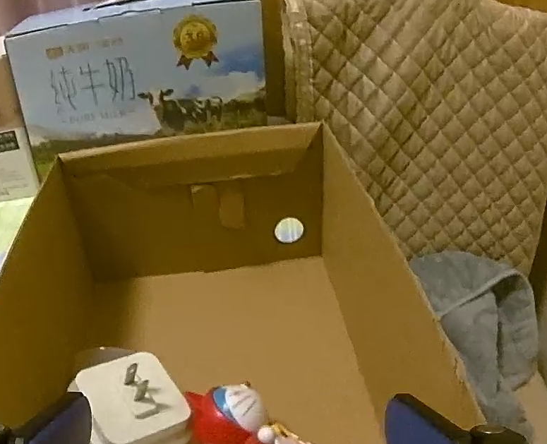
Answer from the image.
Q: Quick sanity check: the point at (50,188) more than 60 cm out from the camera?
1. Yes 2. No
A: 2.
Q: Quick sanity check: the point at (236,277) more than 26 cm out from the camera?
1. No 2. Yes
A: 2.
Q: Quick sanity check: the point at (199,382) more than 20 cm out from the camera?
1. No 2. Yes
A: 2.
